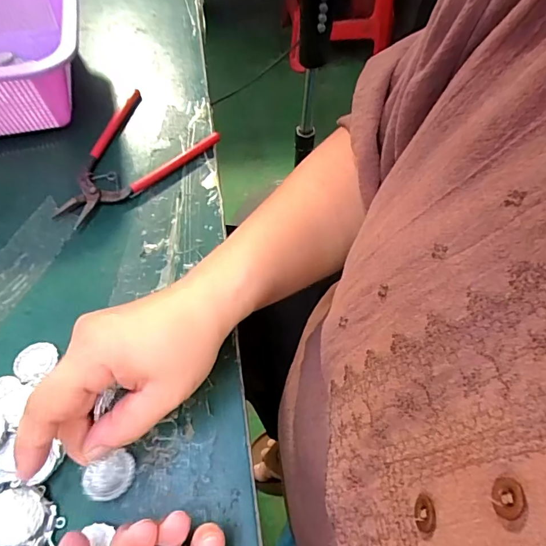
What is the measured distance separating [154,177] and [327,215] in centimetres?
16.2

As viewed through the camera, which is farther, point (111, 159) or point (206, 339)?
point (111, 159)

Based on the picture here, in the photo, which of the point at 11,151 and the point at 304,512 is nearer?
the point at 304,512

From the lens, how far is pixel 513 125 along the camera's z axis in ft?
0.535

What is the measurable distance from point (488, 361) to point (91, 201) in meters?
0.312

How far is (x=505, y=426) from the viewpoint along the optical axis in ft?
0.492

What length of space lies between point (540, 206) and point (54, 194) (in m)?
0.355

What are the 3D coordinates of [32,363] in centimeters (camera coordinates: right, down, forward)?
(-16.0, 6.0, 28.5)

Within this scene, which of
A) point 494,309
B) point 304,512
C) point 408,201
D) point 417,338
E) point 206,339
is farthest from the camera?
point 304,512

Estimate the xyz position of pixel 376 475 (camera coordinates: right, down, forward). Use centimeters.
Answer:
(4.7, 9.1, 19.2)

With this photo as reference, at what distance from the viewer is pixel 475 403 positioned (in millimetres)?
162

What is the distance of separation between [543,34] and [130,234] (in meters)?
0.292

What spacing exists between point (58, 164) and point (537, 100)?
1.201 feet

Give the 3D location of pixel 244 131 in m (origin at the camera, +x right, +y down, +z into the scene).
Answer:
(-0.091, -0.451, 1.336)

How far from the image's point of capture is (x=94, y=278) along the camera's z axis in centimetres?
32.0

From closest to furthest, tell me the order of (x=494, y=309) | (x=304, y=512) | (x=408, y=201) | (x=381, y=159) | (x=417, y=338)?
(x=494, y=309), (x=417, y=338), (x=408, y=201), (x=381, y=159), (x=304, y=512)

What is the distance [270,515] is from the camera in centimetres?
88.4

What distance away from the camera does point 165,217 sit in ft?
1.147

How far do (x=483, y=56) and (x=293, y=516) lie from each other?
1.081 ft

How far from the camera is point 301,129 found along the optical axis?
87.4cm

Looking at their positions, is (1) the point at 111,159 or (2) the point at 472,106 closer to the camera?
(2) the point at 472,106

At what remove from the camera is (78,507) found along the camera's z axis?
0.247 meters

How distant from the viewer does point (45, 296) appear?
1.029 ft
